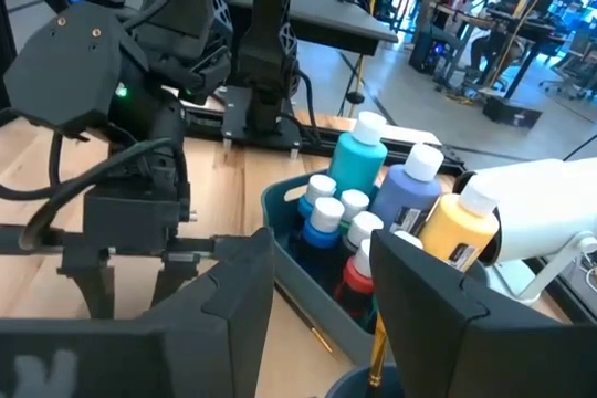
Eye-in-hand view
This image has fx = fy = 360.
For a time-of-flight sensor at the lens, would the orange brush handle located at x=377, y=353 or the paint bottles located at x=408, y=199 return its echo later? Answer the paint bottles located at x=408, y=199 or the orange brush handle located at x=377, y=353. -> the paint bottles
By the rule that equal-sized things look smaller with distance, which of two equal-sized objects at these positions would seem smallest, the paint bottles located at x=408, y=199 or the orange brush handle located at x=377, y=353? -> the paint bottles
